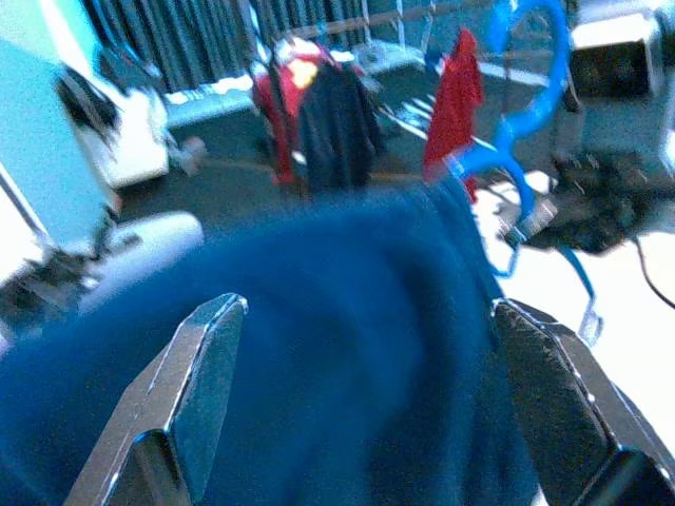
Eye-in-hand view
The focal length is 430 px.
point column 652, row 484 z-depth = 6.5 cm.
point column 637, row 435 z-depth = 6.4 cm.
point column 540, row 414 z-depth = 8.5 cm.
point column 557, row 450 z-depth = 7.9 cm.
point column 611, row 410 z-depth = 6.8 cm.
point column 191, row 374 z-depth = 7.5 cm.
